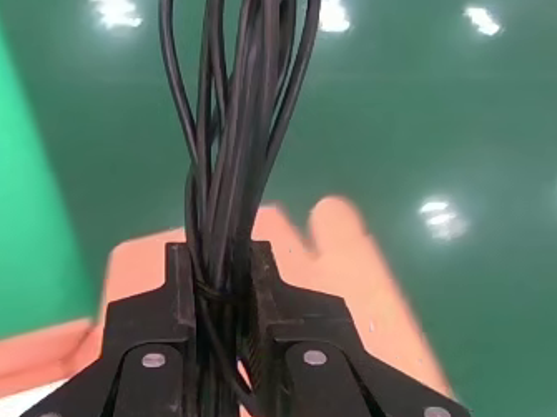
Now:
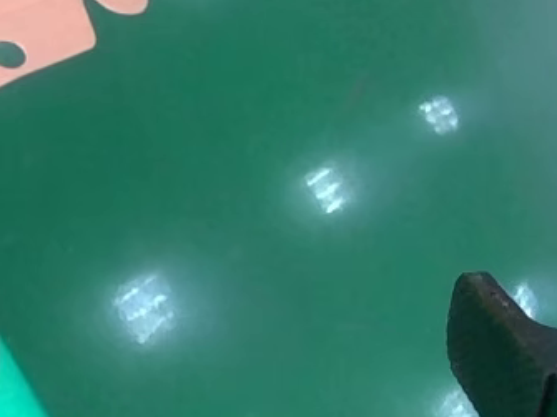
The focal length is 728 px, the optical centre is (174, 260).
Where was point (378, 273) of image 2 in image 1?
out of view
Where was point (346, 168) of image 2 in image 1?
out of view
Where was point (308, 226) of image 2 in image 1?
out of view
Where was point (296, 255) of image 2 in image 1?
out of view
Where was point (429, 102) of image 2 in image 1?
out of view
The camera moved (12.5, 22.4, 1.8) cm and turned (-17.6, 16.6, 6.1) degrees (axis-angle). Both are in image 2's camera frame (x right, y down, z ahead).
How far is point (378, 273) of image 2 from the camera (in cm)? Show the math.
Same point in image 1: out of view, so can't triangulate
Estimated depth ≈ 63.8 cm
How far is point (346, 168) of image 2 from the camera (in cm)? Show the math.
Same point in image 1: out of view, so can't triangulate
Estimated depth ≈ 64.3 cm
